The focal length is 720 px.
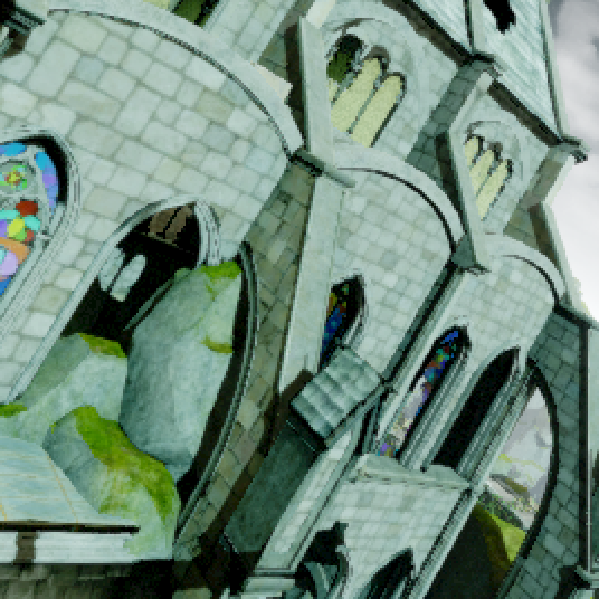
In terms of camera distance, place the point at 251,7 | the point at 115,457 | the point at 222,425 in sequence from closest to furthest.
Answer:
1. the point at 115,457
2. the point at 222,425
3. the point at 251,7

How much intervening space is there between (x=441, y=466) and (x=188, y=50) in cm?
1567

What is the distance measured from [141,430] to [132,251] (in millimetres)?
18941

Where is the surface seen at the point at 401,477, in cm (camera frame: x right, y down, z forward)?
(298, 477, 2079)

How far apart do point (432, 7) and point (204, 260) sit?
991 cm

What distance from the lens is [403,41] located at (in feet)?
61.4

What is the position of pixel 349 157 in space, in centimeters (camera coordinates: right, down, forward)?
(111, -308, 1528)

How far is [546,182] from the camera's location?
23.6 meters

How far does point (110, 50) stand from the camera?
39.2 ft

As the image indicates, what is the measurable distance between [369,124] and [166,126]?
63.6 feet

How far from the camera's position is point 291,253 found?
45.0 feet

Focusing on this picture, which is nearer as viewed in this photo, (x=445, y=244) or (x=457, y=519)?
(x=445, y=244)

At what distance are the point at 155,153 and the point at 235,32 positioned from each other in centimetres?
479

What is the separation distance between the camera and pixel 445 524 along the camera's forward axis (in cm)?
2338

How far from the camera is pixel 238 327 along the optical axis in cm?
1459

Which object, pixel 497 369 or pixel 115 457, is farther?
pixel 497 369

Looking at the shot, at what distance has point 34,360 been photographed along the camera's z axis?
13.9 m

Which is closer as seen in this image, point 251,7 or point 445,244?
point 251,7

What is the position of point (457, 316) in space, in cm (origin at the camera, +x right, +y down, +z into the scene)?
(442, 43, 1978)

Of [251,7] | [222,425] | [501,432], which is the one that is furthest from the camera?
[501,432]

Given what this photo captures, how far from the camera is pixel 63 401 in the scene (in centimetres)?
1415

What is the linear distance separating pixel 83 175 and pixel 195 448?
518 centimetres

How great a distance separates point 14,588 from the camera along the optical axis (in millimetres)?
11939
